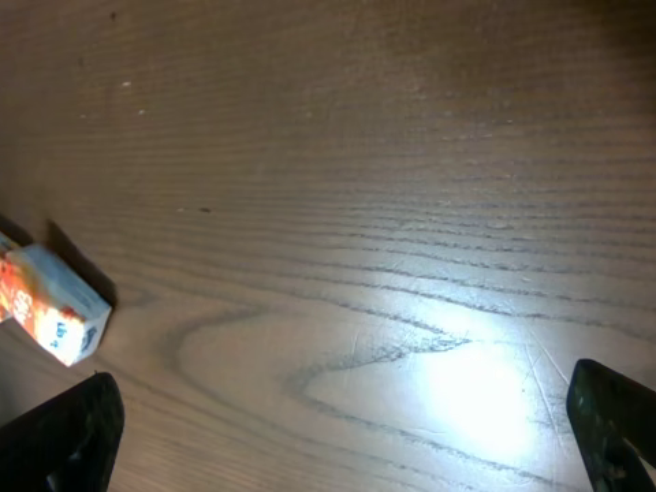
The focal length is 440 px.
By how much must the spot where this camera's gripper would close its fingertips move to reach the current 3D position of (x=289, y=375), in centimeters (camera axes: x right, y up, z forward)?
(-2.3, -3.8, 15.4)

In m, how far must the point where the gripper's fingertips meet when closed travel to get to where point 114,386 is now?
0.047

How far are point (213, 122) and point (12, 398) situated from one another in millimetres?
361

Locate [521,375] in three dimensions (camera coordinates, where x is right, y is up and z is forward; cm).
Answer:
(8.3, -5.5, 18.9)

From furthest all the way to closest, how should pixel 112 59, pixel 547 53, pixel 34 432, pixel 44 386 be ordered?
pixel 44 386, pixel 112 59, pixel 547 53, pixel 34 432

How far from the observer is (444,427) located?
0.212 metres

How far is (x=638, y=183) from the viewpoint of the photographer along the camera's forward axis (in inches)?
5.98

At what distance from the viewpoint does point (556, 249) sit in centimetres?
17.0

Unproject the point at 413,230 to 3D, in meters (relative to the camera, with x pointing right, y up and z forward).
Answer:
(0.037, 0.007, 0.194)

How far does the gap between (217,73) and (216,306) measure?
12.8cm

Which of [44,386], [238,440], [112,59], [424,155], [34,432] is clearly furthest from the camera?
[44,386]

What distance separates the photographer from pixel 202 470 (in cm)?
30.7

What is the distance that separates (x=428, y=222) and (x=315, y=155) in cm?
6.1

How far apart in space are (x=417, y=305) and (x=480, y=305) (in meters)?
0.028

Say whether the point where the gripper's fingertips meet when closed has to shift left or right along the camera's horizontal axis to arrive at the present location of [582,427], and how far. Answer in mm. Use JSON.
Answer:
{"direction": "right", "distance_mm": 50}

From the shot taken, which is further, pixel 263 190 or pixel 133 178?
pixel 133 178

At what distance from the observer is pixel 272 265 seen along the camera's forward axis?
9.21 inches

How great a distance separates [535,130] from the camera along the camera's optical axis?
0.162 m

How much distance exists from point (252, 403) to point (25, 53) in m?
0.259

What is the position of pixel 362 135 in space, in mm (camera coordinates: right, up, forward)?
(15, 48, 193)

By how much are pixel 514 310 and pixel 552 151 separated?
0.066m

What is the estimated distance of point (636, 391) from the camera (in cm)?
7.7

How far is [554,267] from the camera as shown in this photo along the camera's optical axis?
17.2cm

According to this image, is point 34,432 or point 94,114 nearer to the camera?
point 34,432

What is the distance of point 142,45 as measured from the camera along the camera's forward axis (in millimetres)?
234

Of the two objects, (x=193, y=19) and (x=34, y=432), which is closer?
(x=34, y=432)

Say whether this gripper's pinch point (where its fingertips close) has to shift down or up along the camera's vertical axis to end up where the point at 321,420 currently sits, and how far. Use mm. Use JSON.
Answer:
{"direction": "down", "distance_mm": 62}
